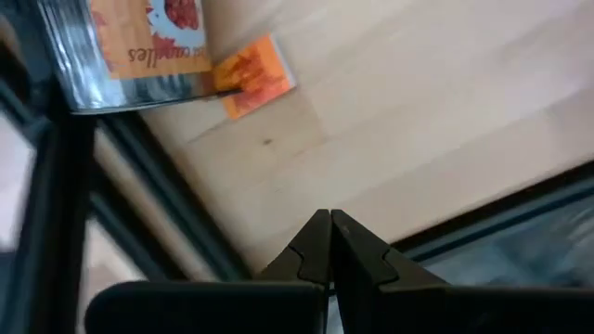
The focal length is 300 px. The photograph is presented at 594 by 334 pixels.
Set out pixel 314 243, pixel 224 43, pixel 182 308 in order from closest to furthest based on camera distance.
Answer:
1. pixel 182 308
2. pixel 314 243
3. pixel 224 43

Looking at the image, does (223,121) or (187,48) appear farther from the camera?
(223,121)

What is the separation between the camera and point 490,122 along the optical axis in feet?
0.63

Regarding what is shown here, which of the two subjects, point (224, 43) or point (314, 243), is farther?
point (224, 43)

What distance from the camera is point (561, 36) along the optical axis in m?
0.17

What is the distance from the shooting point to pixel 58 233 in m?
0.14

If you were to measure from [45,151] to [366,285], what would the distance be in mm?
173

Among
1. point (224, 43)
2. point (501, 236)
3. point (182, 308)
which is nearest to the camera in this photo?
point (182, 308)

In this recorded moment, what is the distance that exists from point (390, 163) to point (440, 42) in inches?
3.20

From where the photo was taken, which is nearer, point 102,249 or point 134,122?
point 134,122

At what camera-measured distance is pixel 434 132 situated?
198 millimetres

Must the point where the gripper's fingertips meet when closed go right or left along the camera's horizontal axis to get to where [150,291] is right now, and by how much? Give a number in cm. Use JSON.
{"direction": "left", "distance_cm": 2.8}

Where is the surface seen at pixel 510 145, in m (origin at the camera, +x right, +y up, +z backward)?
(0.140, 0.017, -0.197)

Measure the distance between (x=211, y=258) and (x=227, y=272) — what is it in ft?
0.06

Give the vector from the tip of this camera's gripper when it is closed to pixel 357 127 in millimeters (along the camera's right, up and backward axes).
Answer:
(29, 48, -92)

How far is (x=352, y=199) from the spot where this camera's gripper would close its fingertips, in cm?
11.4

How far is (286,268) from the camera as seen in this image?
0.207 feet

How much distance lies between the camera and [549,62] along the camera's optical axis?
0.585 ft

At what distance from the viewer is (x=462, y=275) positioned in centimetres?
23.3

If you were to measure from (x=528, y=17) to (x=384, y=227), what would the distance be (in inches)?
6.21

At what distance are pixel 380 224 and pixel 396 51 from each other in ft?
0.40

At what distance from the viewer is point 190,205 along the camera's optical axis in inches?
8.78

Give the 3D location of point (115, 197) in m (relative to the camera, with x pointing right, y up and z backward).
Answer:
(-0.135, -0.020, -0.219)

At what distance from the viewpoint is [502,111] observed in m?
0.19

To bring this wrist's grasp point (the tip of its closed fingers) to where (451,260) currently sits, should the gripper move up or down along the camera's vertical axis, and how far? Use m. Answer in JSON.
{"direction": "down", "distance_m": 0.050}

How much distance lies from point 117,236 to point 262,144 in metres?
0.13

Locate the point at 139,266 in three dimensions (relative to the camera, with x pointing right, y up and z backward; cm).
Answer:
(-12.3, -7.4, -23.0)
